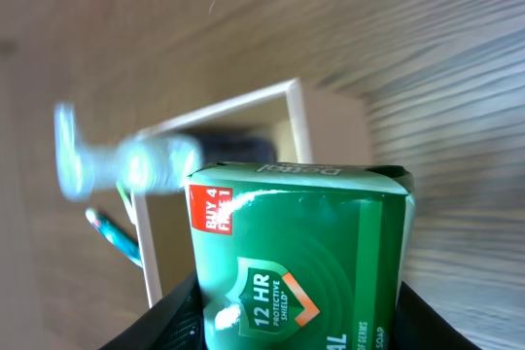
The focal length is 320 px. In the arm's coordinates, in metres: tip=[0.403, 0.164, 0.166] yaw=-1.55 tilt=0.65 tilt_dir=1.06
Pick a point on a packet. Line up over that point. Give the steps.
Packet: pixel (300, 227)
Spot straight below the gripper: (290, 289)
Offset right in the picture ≈ 0.014 m
Offset up in the picture ≈ 0.026 m
Picture right, in the arm's axes = (cos(yaw), sin(yaw)) = (cos(-1.55), sin(-1.55)) = (0.021, -1.000)
Picture up, in the arm's axes = (-sin(yaw), cos(yaw)) = (1.000, 0.021)
Move = offset right × picture right + offset up × picture up = 0.014 × (0.021, -1.000) + 0.026 × (1.000, 0.021) = (0.026, -0.013) m
Target = tip + move = (0.403, 0.164) + (0.026, -0.013) = (0.429, 0.151) m
Distance to move = √(0.026² + (-0.013)²) = 0.029 m
Already lined up (within 0.02 m)? 0.029 ≥ 0.02, so no
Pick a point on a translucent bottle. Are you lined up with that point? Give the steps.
Translucent bottle: pixel (150, 163)
Spot straight below the gripper: (290, 289)
Offset right in the picture ≈ -0.153 m
Offset up in the picture ≈ 0.027 m
Picture right, in the arm's axes = (cos(yaw), sin(yaw)) = (cos(-1.55), sin(-1.55)) = (0.021, -1.000)
Picture up, in the arm's axes = (-sin(yaw), cos(yaw)) = (1.000, 0.021)
Move = offset right × picture right + offset up × picture up = -0.153 × (0.021, -1.000) + 0.027 × (1.000, 0.021) = (0.024, 0.154) m
Target = tip + move = (0.403, 0.164) + (0.024, 0.154) = (0.427, 0.318) m
Distance to move = √(0.024² + 0.154²) = 0.156 m
Lined up (within 0.02 m)? 0.156 ≥ 0.02, so no
